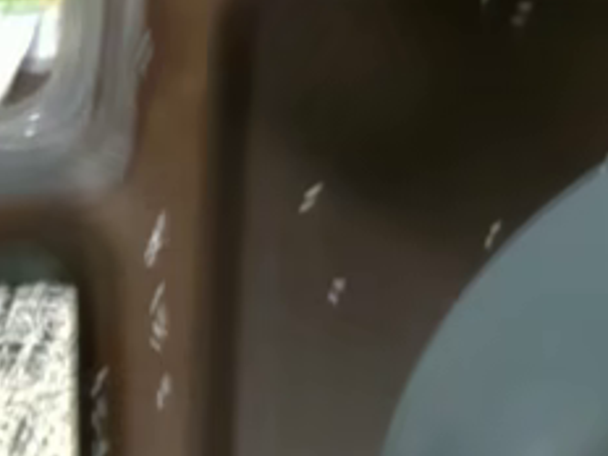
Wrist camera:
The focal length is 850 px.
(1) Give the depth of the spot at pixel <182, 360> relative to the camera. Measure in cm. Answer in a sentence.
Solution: I'd say 32.9 centimetres.
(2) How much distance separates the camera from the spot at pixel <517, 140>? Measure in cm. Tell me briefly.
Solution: Estimated at 33.7 centimetres.
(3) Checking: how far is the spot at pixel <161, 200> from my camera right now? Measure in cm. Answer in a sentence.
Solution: The camera is 34.4 centimetres from the spot at pixel <161, 200>.
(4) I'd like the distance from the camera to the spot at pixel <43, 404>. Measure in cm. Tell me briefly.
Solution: 32.6 centimetres from the camera.
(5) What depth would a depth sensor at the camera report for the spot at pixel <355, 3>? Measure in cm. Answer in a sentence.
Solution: I'd estimate 35.5 centimetres.
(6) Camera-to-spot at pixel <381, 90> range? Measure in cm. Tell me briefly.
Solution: Somewhere near 34.6 centimetres.
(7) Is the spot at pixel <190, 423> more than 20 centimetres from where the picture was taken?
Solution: yes
